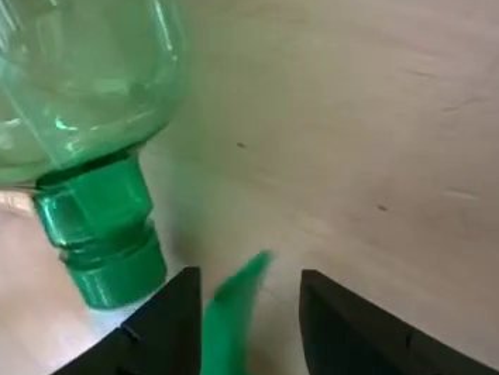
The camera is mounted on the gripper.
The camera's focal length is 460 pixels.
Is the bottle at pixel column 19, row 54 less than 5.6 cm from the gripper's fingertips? no
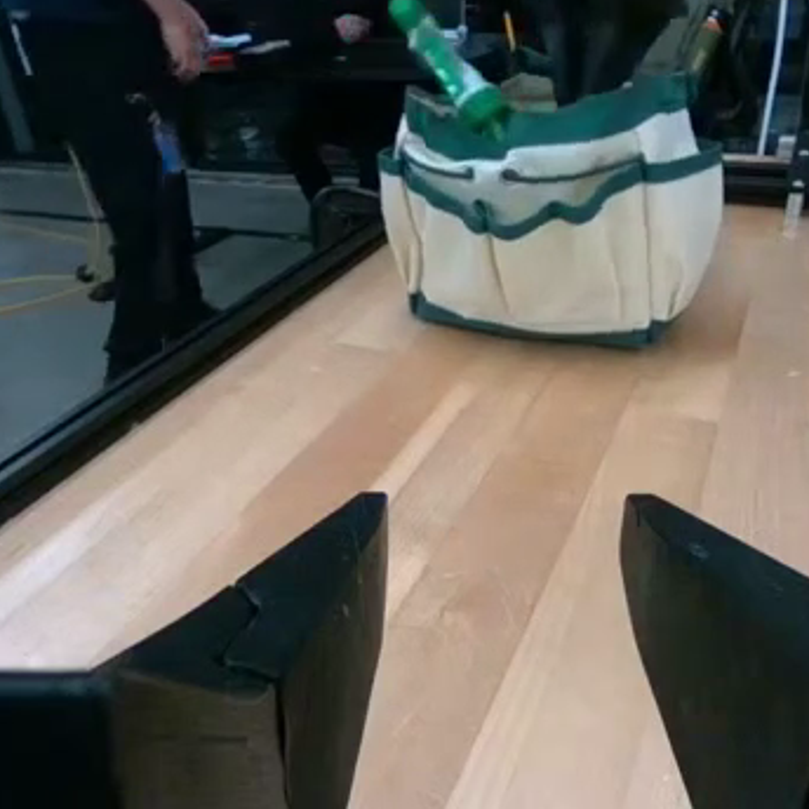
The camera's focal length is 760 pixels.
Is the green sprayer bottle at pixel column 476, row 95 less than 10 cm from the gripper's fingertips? no
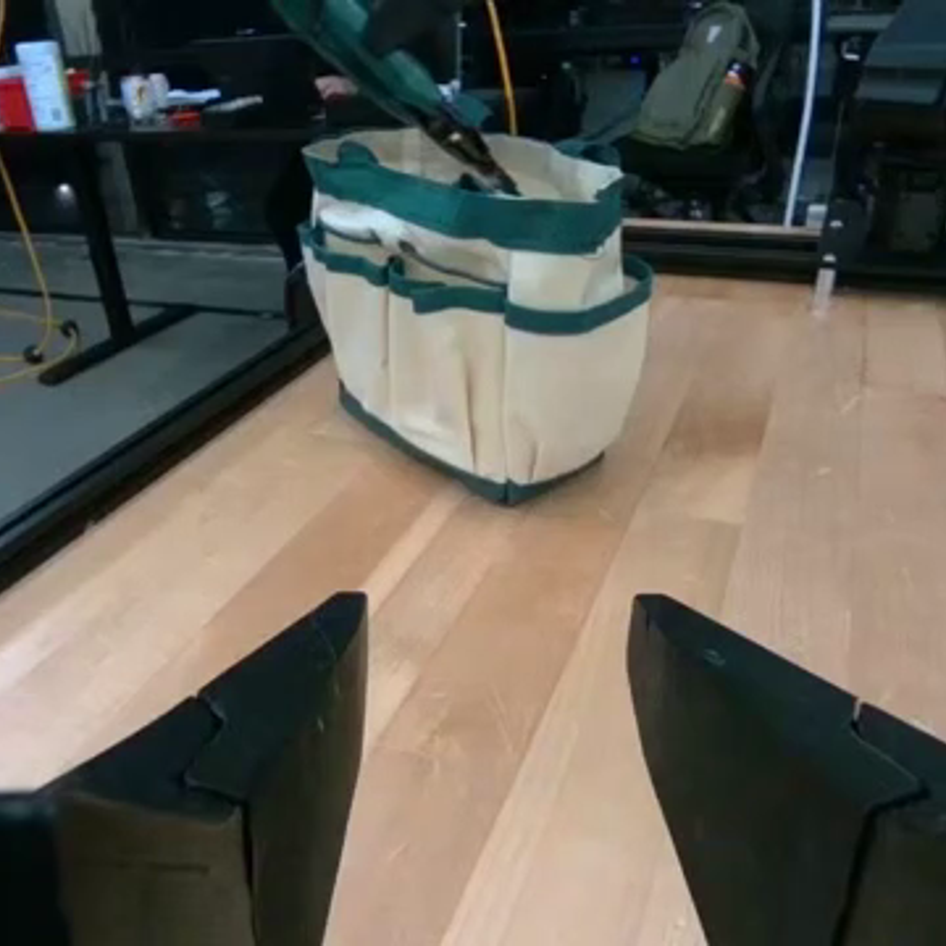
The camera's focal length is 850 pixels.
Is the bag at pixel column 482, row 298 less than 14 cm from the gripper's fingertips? no
